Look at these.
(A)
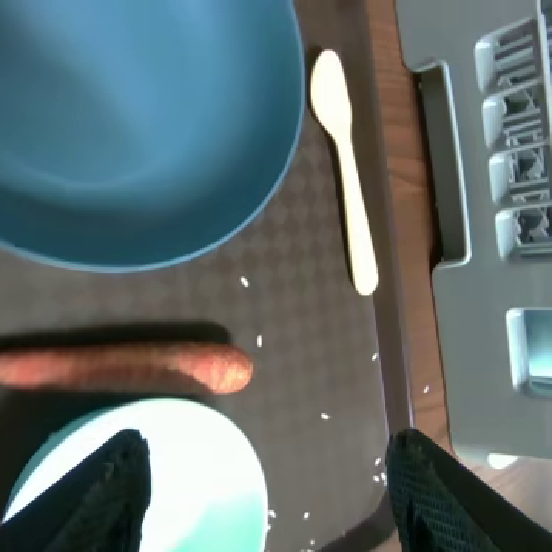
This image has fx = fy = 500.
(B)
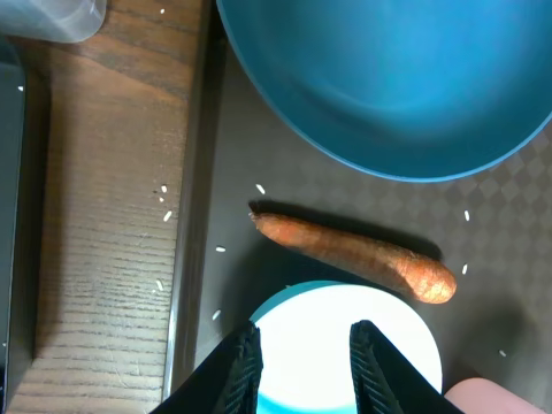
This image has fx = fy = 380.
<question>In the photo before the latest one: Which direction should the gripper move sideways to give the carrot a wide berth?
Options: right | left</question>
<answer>right</answer>
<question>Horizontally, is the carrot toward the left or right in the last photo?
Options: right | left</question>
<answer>right</answer>
